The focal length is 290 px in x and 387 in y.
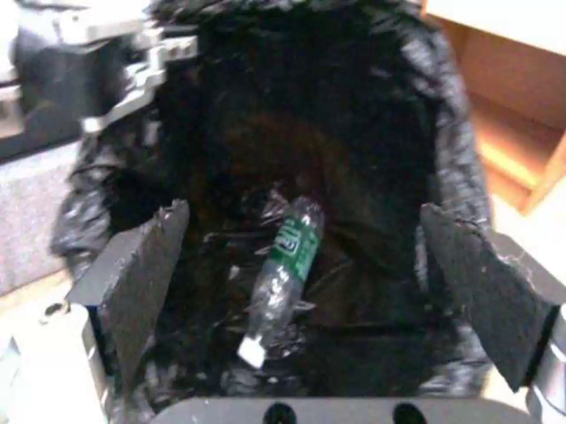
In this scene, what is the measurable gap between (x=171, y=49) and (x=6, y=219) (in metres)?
0.462

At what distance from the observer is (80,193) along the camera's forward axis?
183 mm

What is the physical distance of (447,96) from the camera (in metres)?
0.186

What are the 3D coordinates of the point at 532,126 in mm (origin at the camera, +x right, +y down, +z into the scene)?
(730, -191, 831)

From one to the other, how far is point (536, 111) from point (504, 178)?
298 millimetres

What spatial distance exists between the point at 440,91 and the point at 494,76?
0.987 meters

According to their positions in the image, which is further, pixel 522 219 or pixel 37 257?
pixel 522 219

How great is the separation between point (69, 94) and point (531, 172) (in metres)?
0.911

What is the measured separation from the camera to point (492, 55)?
917 millimetres

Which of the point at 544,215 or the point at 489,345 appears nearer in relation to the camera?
the point at 489,345

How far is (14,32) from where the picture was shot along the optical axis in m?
0.132

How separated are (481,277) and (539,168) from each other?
84.8 cm

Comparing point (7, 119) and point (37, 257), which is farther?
point (37, 257)

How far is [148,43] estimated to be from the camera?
16.9 cm

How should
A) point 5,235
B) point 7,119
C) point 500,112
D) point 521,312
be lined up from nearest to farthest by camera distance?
1. point 521,312
2. point 7,119
3. point 5,235
4. point 500,112

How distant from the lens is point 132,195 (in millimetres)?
210

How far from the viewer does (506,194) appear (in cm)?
73.0

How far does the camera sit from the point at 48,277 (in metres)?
0.532

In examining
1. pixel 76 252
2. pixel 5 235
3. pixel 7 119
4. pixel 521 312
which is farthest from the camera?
pixel 5 235

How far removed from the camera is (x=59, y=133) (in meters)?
0.465

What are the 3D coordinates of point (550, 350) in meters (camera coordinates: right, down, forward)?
(0.066, 0.026, 0.071)

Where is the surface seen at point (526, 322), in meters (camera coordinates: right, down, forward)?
(0.065, 0.022, 0.076)
